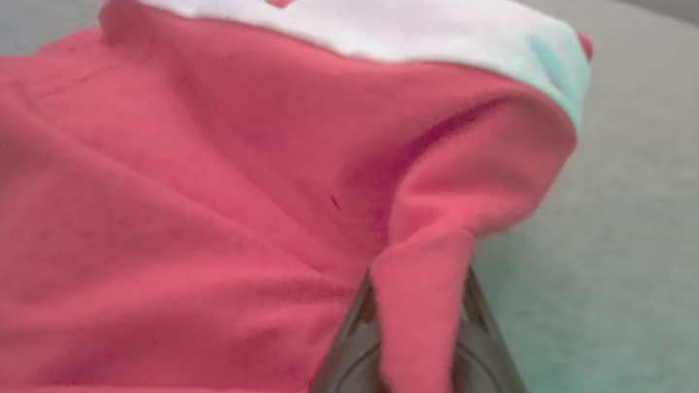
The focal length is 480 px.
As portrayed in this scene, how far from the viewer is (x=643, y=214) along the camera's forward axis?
0.152 metres

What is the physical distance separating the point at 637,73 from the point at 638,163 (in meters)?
0.072

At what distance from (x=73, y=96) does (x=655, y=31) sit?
0.272 m

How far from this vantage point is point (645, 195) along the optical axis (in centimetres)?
15.8

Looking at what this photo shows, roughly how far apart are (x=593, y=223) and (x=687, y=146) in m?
0.070

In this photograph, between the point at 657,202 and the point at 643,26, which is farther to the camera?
the point at 643,26

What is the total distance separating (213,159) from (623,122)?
0.162 meters

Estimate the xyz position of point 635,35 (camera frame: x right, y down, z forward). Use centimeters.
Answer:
(15.2, -8.7, 24.3)

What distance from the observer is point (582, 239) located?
0.144 meters

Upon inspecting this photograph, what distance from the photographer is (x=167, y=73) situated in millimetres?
129

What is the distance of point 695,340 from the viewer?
12.0 centimetres

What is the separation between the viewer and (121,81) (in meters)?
0.128

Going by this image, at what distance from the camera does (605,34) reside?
9.51 inches

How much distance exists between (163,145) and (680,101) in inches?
8.30

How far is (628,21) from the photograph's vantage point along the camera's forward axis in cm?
25.3

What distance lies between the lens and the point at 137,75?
0.426 feet

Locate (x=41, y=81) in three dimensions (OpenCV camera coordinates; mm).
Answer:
(-74, -28, 128)

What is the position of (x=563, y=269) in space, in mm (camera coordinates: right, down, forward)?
(64, 22, 136)
